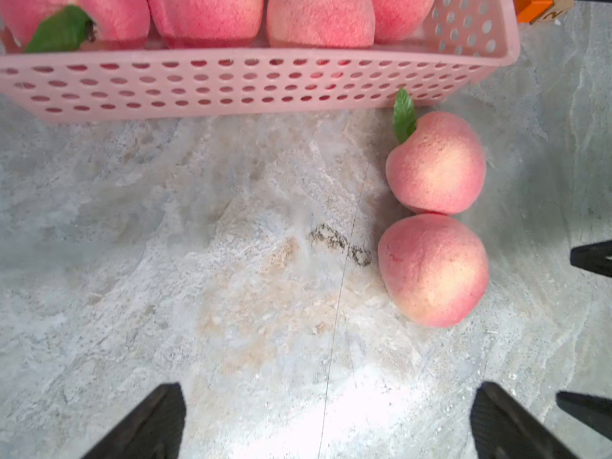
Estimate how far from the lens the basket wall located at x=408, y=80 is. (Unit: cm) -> It's roughly 23.5 cm from the lens.
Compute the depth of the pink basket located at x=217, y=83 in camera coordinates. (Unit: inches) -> Depth: 7.7 in.
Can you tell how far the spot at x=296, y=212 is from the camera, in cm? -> Roughly 25.7 cm from the viewpoint.
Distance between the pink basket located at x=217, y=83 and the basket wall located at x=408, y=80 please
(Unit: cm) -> It's about 13.8 cm.
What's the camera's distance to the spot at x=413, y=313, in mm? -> 228 mm from the camera.
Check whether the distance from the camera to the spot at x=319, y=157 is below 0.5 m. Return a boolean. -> True
